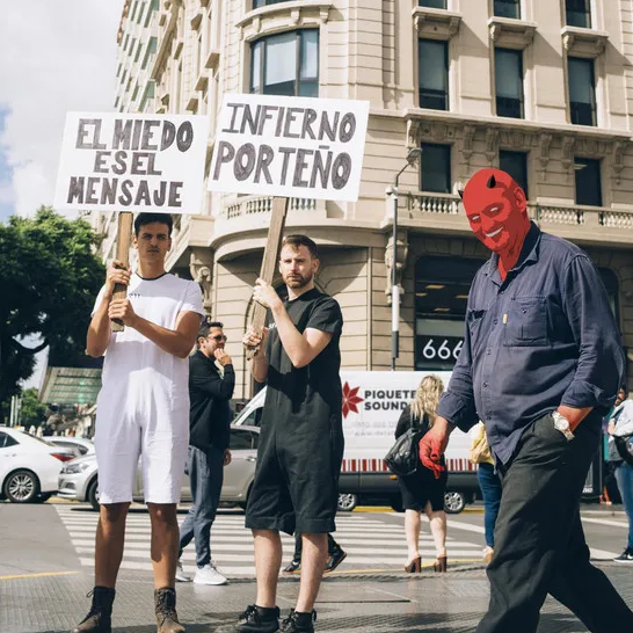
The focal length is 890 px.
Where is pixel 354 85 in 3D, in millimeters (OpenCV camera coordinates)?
(1066, -6549, 25136)

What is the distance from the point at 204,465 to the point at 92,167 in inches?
107

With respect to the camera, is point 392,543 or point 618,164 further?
point 618,164

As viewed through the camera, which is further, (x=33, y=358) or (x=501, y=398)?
(x=33, y=358)

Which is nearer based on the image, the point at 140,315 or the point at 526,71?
the point at 140,315

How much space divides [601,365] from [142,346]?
2403mm

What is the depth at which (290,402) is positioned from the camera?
450 cm

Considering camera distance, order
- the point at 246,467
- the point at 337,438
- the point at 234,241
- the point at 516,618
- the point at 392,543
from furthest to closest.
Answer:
the point at 234,241, the point at 246,467, the point at 392,543, the point at 337,438, the point at 516,618

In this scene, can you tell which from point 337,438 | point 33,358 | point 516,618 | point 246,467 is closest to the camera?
point 516,618

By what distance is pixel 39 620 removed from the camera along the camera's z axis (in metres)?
5.03

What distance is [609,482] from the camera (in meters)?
21.6

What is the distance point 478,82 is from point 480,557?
18898mm

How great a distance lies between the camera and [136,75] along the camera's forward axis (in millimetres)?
58547

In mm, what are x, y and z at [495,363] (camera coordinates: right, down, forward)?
(686, 180, 3428)

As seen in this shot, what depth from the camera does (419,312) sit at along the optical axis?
81.6 ft

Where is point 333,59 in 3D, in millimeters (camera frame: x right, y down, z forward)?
(481, -7352, 25397)

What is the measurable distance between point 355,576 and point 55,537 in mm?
4700

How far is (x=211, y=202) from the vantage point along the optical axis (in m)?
28.3

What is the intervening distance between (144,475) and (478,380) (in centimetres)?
201

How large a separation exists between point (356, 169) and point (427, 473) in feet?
13.5

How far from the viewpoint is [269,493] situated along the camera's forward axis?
14.8 feet

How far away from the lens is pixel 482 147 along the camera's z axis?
84.9 feet

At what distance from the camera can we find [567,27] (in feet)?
88.3
